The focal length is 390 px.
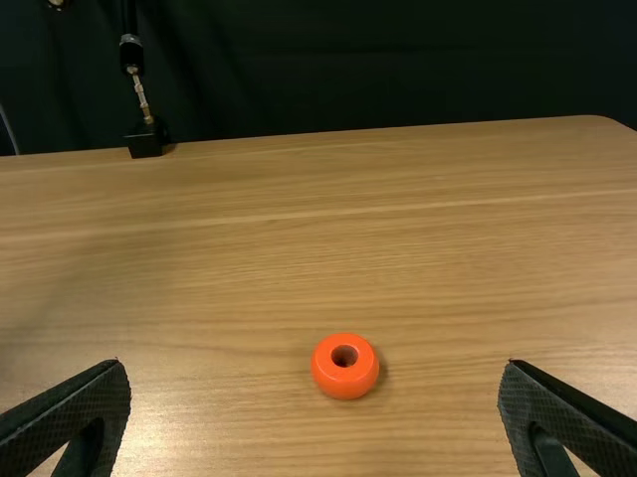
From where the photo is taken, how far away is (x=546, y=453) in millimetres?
80

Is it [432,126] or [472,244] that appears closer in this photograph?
[472,244]

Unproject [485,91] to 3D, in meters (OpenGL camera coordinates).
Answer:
(0.299, 0.257, -0.662)

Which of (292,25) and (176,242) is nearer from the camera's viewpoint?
(176,242)

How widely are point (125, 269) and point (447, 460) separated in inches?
12.01

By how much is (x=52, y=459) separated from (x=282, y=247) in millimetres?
228

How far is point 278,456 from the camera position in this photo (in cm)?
21.7

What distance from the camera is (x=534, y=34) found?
1.996 ft

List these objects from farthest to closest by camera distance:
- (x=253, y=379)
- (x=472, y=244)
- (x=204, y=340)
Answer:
(x=472, y=244)
(x=204, y=340)
(x=253, y=379)

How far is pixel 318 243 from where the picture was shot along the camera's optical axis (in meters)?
0.373

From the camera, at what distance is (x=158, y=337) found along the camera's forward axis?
0.292m

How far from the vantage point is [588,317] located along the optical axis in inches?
11.10

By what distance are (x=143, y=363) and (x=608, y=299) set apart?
352 mm

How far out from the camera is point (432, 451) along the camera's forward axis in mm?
214

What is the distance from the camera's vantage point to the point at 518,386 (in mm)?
86

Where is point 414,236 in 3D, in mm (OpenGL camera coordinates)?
(99, 4, -374)

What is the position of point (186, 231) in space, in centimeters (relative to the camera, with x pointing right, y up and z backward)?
(-13.1, 1.0, -40.5)

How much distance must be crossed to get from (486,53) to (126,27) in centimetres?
55.8

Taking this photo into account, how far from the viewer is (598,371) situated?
246 millimetres

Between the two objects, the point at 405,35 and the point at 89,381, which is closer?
the point at 89,381

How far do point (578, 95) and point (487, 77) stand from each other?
0.540 feet

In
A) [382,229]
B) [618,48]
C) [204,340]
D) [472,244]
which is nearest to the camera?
[204,340]

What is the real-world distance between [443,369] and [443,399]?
2.3 cm
